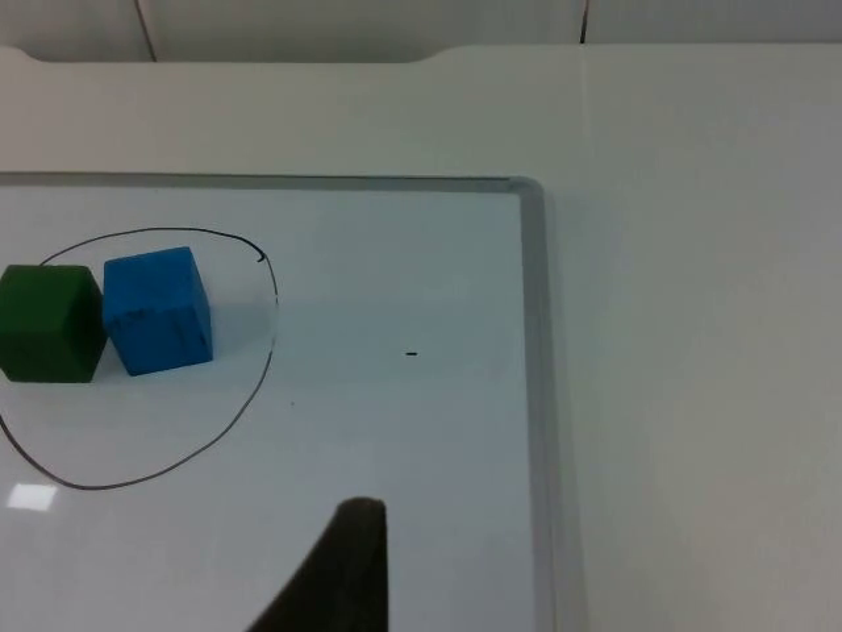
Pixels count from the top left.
Q1. Teleop here, how wide is the blue cube at (159, 310) so I can set the jaws? Tell me briefly.
A1. The physical width of the blue cube at (159, 310) comes out to 6 cm.

Q2. Estimate how far from the lens the blue cube at (159, 310) is. Tell me briefly.
A2. From the lens, the blue cube at (159, 310) is about 44 cm away.

